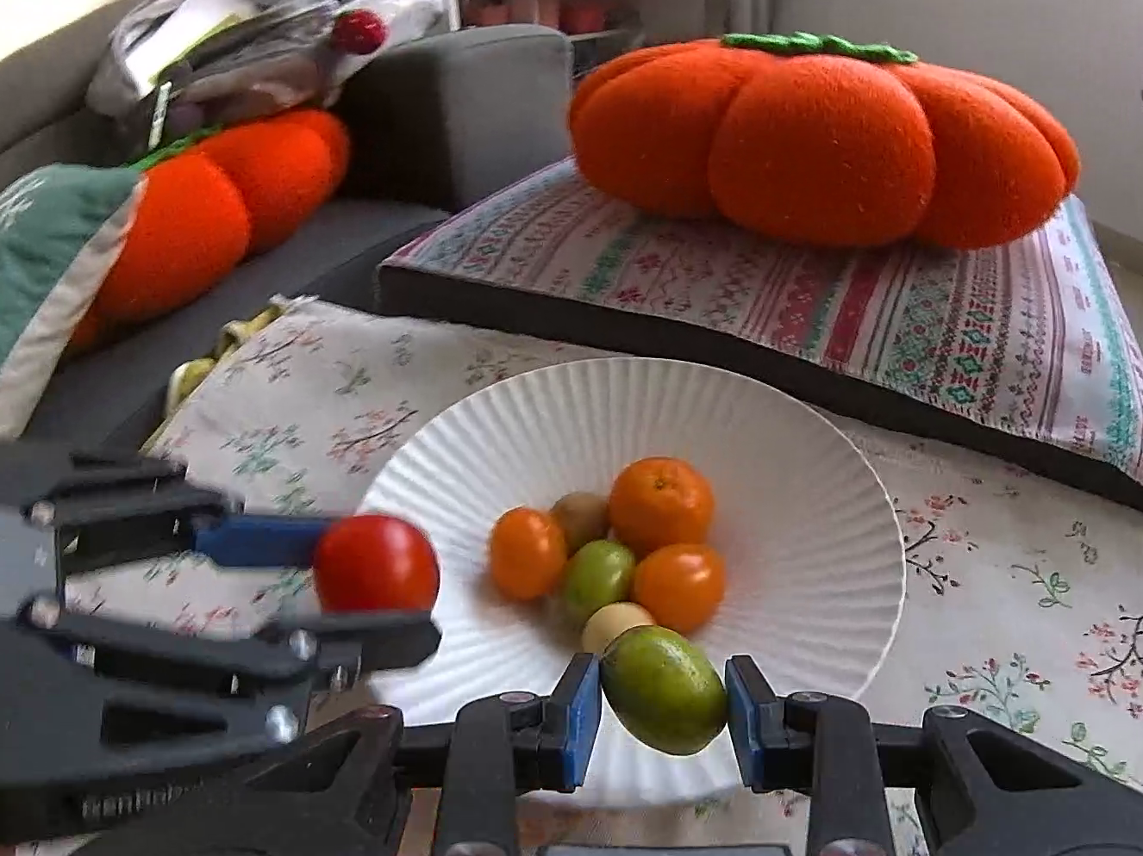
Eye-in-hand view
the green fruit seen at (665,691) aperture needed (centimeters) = 3.0
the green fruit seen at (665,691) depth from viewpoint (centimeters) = 13.0
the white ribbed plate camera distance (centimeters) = 25.1
